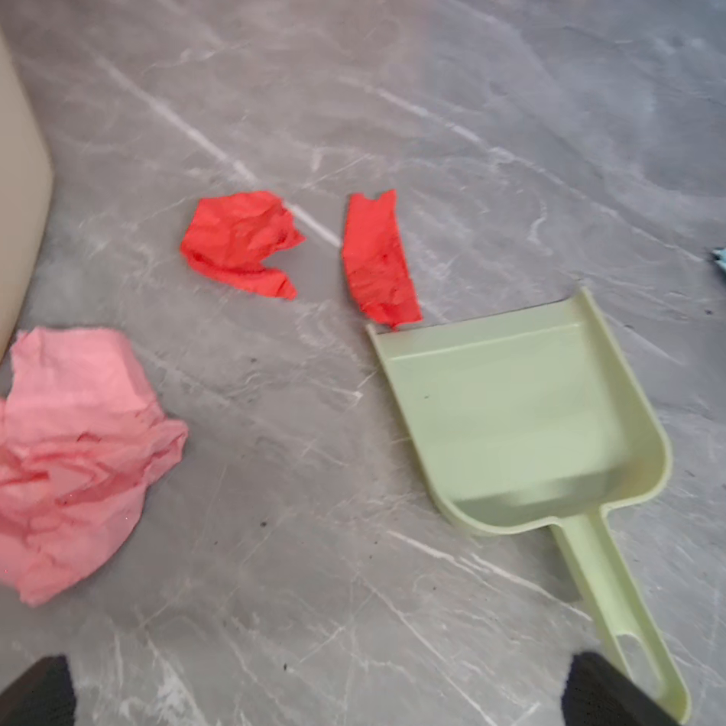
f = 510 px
Q: If the red strip's image x-coordinate (increasing rightward) were mistakenly reported using the red wad at [237, 244]'s, would the value be too small or too large?
A: too small
Q: If a robot sorting these two by position mixed up its rule and ordered them left-to-right instead of right-to-left, which comes first, the red wad at [237, 244] or the red strip?
A: the red wad
Q: If the photo were flipped upside down, which of the red strip or the pink wad at [50, 458] would end up nearer the bottom edge?
A: the red strip
